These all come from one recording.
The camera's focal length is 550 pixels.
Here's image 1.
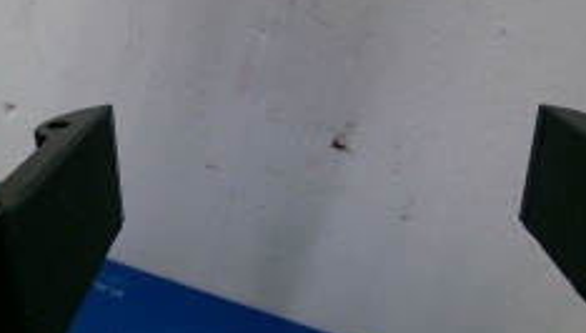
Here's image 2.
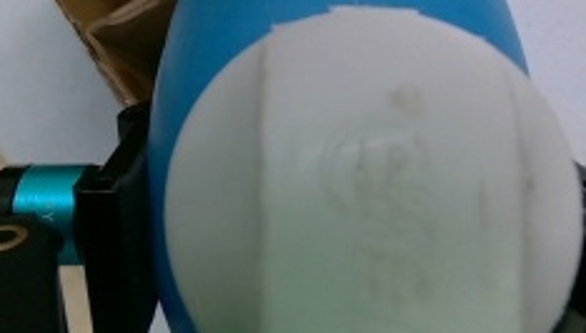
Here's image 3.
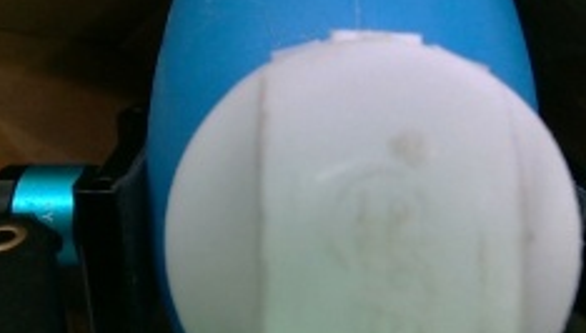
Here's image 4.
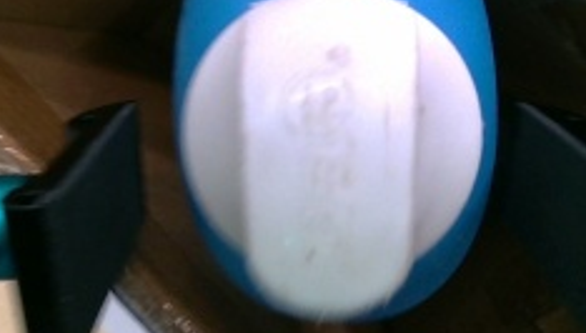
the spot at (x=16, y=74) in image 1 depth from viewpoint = 24.6cm
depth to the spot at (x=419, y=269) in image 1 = 24.7cm
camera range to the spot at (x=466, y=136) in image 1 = 23.2cm
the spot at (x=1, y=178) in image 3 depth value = 7.7cm
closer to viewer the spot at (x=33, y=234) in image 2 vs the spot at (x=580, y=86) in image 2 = the spot at (x=33, y=234) in image 2
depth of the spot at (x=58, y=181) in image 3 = 7.8cm
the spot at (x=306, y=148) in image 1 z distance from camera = 24.0cm
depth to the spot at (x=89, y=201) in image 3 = 7.6cm
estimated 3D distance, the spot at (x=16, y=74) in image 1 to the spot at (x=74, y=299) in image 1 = 19.9cm
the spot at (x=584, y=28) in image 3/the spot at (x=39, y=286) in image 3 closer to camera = the spot at (x=39, y=286) in image 3
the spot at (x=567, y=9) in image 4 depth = 10.3cm
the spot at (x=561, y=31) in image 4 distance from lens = 11.4cm
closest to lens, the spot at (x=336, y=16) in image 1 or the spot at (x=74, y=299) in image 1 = the spot at (x=74, y=299) in image 1
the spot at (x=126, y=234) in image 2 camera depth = 8.2cm
